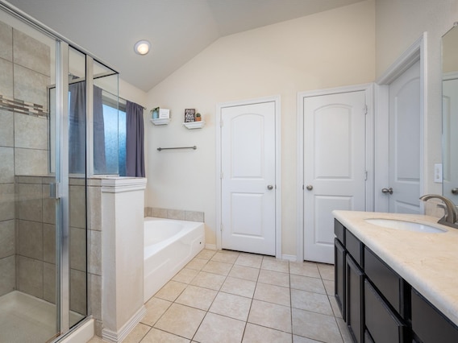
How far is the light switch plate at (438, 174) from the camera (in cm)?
133.0
